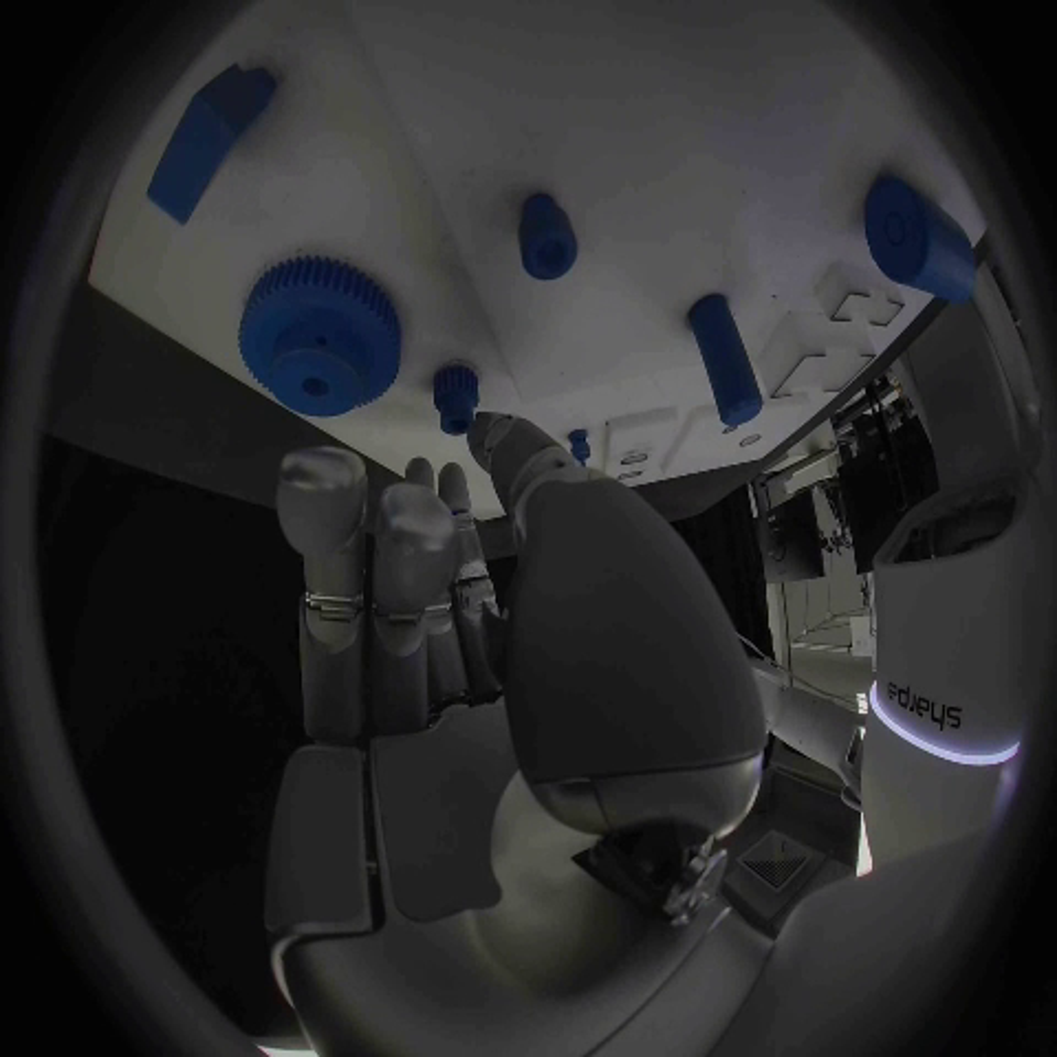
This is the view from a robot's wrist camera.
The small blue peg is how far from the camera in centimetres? 12.3 cm.
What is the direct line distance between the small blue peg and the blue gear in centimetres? 6.2 cm.
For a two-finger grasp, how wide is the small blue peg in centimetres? 2.0 cm.
